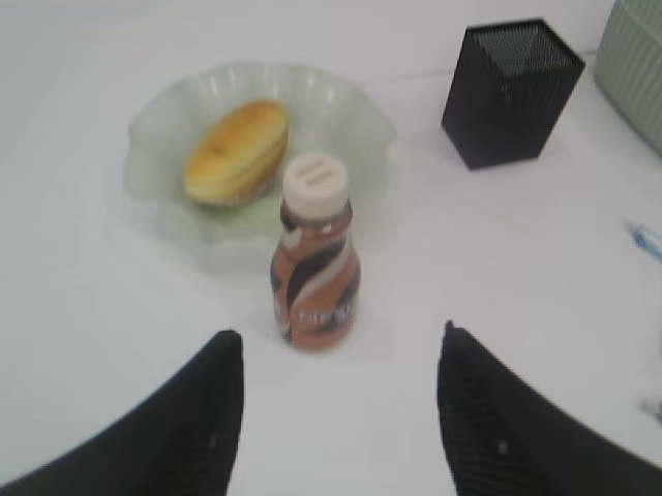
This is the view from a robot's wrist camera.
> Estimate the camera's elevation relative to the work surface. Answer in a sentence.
The lens's height over the work surface is 34.2 centimeters.
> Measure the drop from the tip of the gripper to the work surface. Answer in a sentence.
The fingertips are 22.7 centimeters off the work surface.
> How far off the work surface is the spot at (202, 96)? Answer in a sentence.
Measured up from the work surface, the spot at (202, 96) is at 4.4 centimeters.
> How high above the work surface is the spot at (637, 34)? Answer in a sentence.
The spot at (637, 34) is 7.8 centimeters above the work surface.
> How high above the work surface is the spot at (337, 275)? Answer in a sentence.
The spot at (337, 275) is 9.8 centimeters above the work surface.
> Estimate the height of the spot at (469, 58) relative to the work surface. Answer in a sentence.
The spot at (469, 58) is 8.8 centimeters above the work surface.
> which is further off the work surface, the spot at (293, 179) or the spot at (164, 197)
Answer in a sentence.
The one that's higher is the spot at (293, 179).
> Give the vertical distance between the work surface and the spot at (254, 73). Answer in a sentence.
The spot at (254, 73) is 4.8 centimeters above the work surface.
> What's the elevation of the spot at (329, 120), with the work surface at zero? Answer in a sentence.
The spot at (329, 120) is 2.4 centimeters above the work surface.
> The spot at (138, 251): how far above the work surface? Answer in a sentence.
The spot at (138, 251) is 0.0 centimeters above the work surface.
